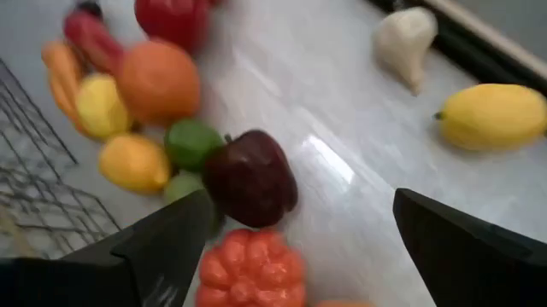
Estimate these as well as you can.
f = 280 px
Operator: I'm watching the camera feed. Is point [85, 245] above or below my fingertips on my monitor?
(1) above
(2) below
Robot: 2
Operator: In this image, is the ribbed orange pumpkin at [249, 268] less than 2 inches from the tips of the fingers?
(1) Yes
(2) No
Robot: 2
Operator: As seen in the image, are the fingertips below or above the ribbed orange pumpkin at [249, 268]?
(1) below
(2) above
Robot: 2
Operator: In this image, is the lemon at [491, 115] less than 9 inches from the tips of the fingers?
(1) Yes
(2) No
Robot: 1
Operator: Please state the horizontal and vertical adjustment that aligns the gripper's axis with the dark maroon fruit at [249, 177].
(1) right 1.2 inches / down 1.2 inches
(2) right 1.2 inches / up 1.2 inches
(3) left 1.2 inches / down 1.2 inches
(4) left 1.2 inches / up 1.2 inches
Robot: 3
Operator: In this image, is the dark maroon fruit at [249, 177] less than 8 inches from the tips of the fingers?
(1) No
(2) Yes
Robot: 2
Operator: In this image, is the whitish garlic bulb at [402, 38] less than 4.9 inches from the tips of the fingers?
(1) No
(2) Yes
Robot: 1
